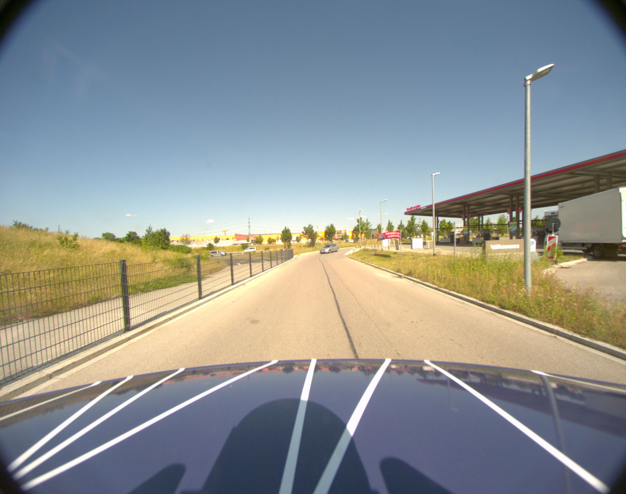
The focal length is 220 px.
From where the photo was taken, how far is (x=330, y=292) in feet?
25.9

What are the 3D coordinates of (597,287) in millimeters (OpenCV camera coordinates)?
(8679, 1151, 6734)

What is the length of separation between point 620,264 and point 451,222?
5807 centimetres

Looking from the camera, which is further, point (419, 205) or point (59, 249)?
point (419, 205)

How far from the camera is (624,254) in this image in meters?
9.35

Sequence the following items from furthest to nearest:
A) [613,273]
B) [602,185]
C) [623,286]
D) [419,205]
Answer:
[419,205] → [602,185] → [613,273] → [623,286]

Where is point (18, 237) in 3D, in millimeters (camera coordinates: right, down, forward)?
(-20859, -844, 15499)

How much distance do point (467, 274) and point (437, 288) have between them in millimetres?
1373

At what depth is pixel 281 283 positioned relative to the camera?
1045 centimetres

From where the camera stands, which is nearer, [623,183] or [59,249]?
[59,249]

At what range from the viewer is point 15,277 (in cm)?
909

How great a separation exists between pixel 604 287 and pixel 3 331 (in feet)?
55.0

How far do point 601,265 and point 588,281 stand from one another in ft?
14.2

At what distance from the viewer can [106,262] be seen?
14.2 metres

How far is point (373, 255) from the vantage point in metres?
21.1

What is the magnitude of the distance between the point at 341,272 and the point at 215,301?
322 inches

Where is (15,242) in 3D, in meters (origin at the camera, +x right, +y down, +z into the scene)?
(-18.23, -0.46, 13.41)

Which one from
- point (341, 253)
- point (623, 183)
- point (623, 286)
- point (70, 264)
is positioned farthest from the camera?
point (341, 253)

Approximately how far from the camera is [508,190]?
924 inches

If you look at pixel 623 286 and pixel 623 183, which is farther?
pixel 623 183

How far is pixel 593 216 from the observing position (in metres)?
10.6

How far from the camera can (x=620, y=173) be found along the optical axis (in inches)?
673

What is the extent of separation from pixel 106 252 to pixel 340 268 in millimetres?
17050
